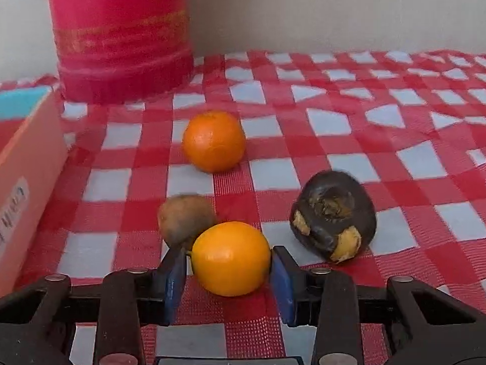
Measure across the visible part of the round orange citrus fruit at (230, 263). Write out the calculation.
Actual size: about 3.2 cm
Edge pixels: (230, 221), (230, 296)
Apparent size = 296 - 221 = 75 px
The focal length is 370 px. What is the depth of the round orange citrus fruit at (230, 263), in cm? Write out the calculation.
Depth = focal length * actual size / apparent size = 370 * 3.2 / 75 = 15.8 cm
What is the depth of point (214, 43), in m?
0.467
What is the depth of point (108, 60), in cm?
31.8
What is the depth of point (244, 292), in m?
0.153
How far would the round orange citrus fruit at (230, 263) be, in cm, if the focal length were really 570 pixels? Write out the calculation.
Depth = focal length * actual size / apparent size = 570 * 3.2 / 75 = 24.3 cm
